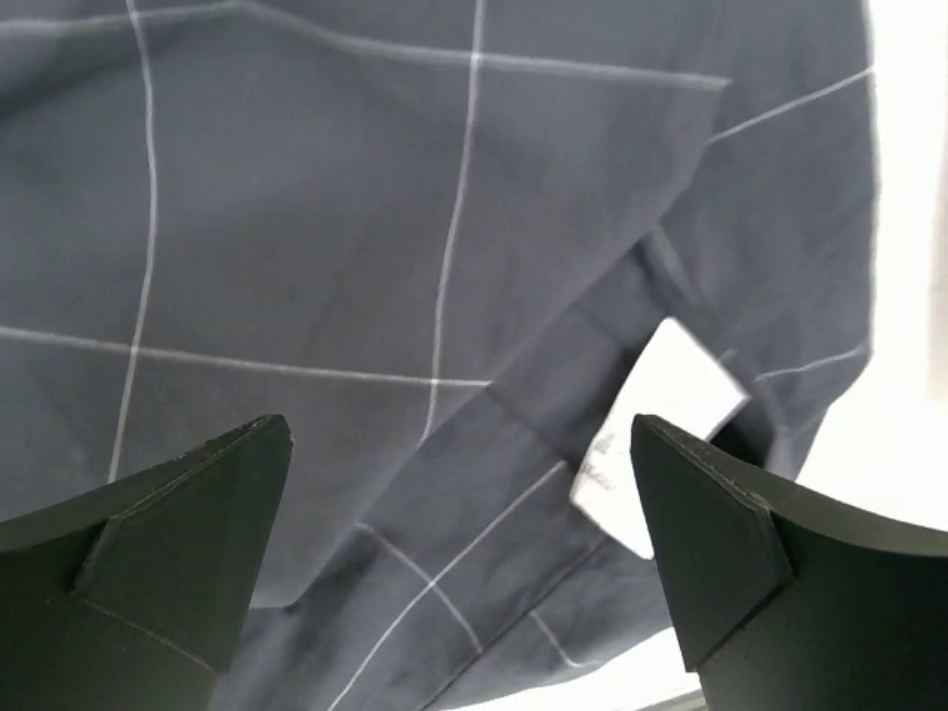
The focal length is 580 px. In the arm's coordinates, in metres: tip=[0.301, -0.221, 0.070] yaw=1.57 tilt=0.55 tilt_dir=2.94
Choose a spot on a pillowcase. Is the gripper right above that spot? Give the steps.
Pillowcase: pixel (371, 224)
Going straight down, the gripper lands at: (443, 362)
Error right in the image: about -0.021 m
Error up in the image: about 0.046 m
Image right, in the arm's axes = (cos(yaw), sin(yaw)) = (cos(1.57), sin(1.57)) = (0.001, 1.000)
Image up, in the arm's axes = (-sin(yaw), cos(yaw)) = (-1.000, 0.001)
Move = error right * image right + error up * image up = -0.021 * (0.001, 1.000) + 0.046 * (-1.000, 0.001) = (-0.046, -0.021) m
Goal = tip + move = (0.301, -0.221) + (-0.046, -0.021) = (0.255, -0.242) m
Distance to move = sqrt((-0.046)^2 + (-0.021)^2) = 0.051 m
Lined up (within 0.02 m)? 0.051 >= 0.02, so no
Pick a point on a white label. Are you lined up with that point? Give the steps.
White label: pixel (674, 379)
Going straight down, the gripper lands at: (443, 362)
Error right in the image: about 0.085 m
Error up in the image: about -0.013 m
Image right, in the arm's axes = (cos(yaw), sin(yaw)) = (cos(1.57), sin(1.57)) = (0.001, 1.000)
Image up, in the arm's axes = (-sin(yaw), cos(yaw)) = (-1.000, 0.001)
Move = error right * image right + error up * image up = 0.085 * (0.001, 1.000) + (-0.013) * (-1.000, 0.001) = (0.013, 0.085) m
Goal = tip + move = (0.301, -0.221) + (0.013, 0.085) = (0.314, -0.136) m
Distance to move = sqrt(0.013^2 + 0.085^2) = 0.086 m
Lined up (within 0.02 m)? 0.086 >= 0.02, so no
